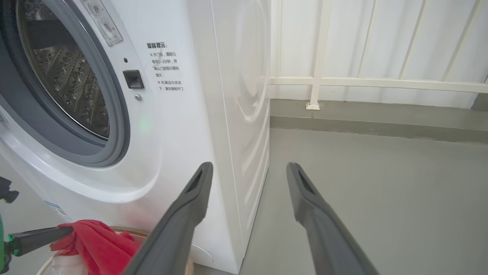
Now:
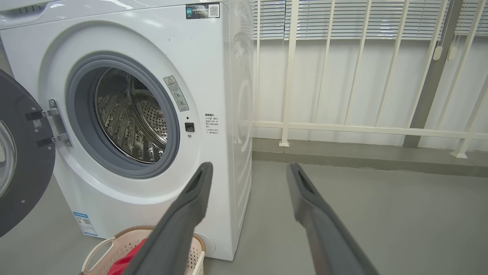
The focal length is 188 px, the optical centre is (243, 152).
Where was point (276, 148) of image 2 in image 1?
[303, 112]
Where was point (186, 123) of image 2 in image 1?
[126, 73]
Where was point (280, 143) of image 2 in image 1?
[307, 106]
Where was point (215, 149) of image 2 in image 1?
[186, 121]
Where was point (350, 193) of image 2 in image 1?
[402, 173]
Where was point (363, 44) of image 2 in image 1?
out of view
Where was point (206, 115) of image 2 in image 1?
[149, 47]
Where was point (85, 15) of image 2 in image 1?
out of view
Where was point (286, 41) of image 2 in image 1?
out of view
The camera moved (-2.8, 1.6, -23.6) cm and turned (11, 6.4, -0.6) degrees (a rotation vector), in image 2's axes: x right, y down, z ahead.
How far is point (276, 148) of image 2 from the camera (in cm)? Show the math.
Match in image 1: (303, 112)
Lens distortion: small
Without the rotation = (303, 112) rotated by (-11, -6.4, 0.6) degrees = (280, 150)
Disparity in x = 280 - 276 = 4 px, too small to triangulate
Depth by eye ≈ 137.1 cm
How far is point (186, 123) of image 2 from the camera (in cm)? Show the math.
Match in image 1: (126, 73)
Lens distortion: small
Without the rotation = (126, 73) rotated by (-11, -6.4, 0.6) degrees = (104, 107)
Disparity in x = 104 - 186 = -82 px
Pixels from centre = 104 - 243 = -139 px
Depth = (focal length × move right - pixels from centre × move ahead) / disparity = (188 × (-2.8) - (-139) × (-23.6)) / (-82) = (-526.4 - 3280.4) / (-82) = -3806.8 / (-82) = 46.4 cm
